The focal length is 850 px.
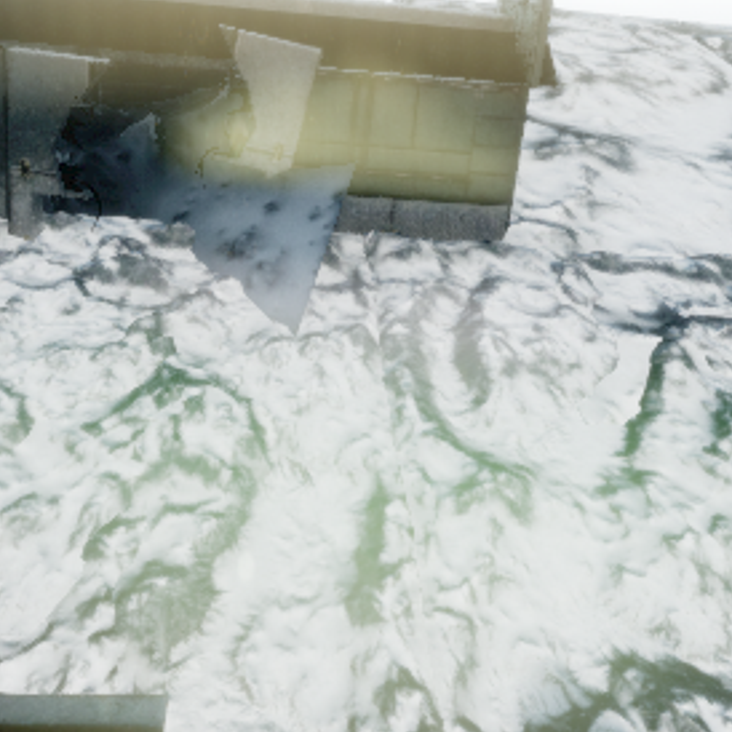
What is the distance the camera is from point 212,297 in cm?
1089

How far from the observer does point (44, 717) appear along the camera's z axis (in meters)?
2.56

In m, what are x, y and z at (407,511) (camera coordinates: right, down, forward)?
(0.39, 1.32, 8.51)

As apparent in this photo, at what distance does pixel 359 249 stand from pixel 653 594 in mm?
6444

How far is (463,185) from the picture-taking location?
12.8m

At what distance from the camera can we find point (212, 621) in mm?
7334

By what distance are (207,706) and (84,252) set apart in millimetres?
6779

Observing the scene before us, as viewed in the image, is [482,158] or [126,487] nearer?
[126,487]

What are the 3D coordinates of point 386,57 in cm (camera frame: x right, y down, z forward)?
(31, -466, 1227)

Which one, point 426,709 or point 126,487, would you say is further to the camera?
point 126,487

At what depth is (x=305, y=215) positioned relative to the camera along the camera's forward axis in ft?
38.9

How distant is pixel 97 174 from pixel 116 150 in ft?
2.08

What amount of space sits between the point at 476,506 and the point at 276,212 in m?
5.51

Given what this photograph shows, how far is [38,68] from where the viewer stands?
10641 mm

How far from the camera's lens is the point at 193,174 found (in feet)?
42.6

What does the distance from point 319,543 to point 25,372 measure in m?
3.75

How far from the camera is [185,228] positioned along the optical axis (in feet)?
40.1

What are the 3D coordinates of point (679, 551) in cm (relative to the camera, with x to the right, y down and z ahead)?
(289, 164, 831)

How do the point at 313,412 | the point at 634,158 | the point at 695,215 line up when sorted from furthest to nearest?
the point at 634,158 > the point at 695,215 > the point at 313,412

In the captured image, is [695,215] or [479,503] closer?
[479,503]

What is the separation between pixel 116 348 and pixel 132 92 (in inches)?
309

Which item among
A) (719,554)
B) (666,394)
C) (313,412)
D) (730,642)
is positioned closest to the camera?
(730,642)

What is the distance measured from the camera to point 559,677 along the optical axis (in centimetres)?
729
